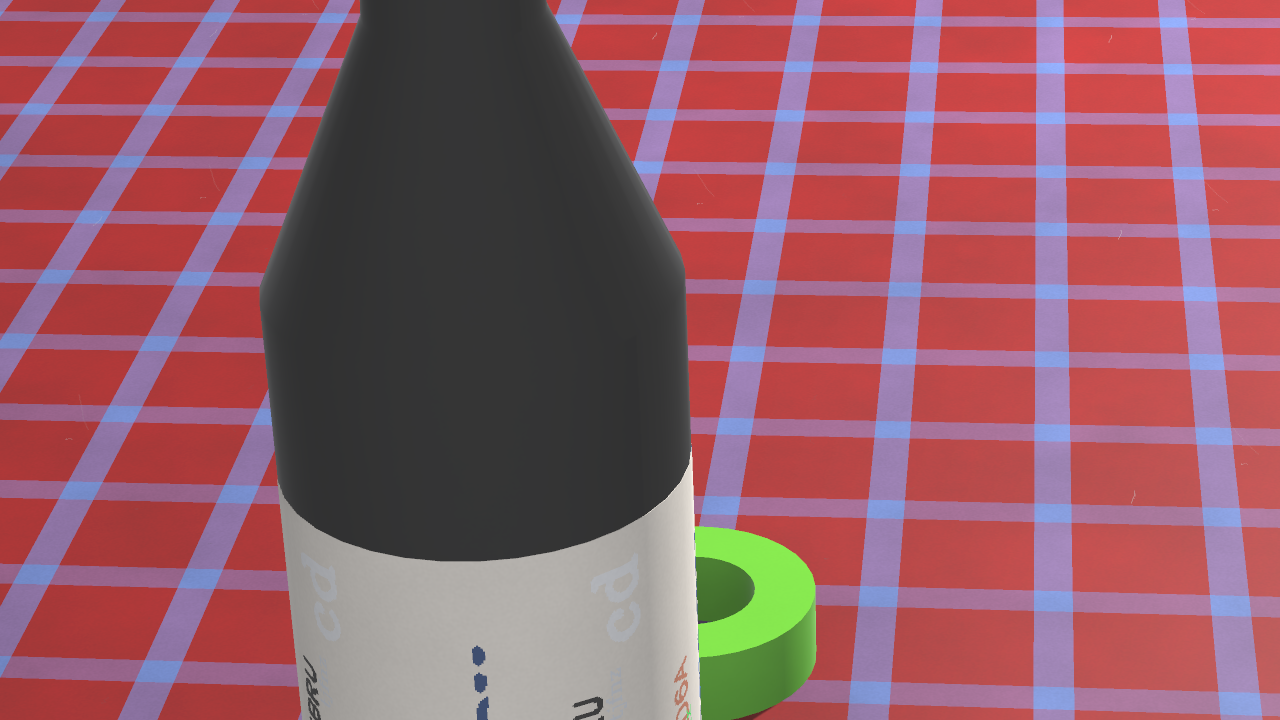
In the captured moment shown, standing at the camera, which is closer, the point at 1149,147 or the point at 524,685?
the point at 524,685

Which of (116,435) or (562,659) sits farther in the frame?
(116,435)

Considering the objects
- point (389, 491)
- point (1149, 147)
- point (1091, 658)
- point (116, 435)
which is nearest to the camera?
point (389, 491)

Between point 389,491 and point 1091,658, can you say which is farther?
point 1091,658

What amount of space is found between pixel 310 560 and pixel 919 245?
0.47 meters

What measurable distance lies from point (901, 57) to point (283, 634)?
0.42 m

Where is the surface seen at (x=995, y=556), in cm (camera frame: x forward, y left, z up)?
(83.6, -9.3, -5.2)

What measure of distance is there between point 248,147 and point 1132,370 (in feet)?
1.09

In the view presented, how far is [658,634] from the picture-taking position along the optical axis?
0.58 metres

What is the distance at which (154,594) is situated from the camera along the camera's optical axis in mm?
835

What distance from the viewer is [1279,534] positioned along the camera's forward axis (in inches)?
33.07

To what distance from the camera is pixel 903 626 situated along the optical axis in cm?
80.7

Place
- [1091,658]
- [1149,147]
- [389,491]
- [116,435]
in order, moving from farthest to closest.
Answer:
[1149,147] > [116,435] > [1091,658] > [389,491]

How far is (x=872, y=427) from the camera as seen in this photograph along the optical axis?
0.90 metres

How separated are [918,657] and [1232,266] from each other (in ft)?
0.80

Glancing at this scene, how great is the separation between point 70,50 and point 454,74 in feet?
2.22

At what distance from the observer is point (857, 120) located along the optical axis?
1.09 meters

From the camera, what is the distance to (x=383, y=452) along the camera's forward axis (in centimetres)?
54.5

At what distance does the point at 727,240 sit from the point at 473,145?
1.589ft

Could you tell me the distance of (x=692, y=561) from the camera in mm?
588

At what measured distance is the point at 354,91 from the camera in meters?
0.54

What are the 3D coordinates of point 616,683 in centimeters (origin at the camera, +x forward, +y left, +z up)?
(57.2, 0.4, -5.8)

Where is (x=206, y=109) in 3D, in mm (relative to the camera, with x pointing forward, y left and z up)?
(1125, 153, 88)
